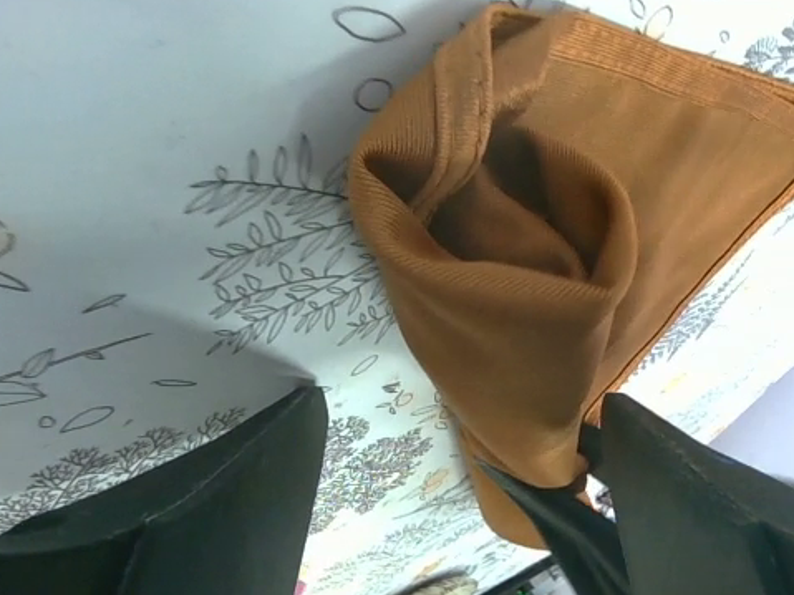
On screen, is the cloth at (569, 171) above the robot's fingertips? yes
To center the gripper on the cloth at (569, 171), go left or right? right
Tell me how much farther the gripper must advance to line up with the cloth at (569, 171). ~0.7 in
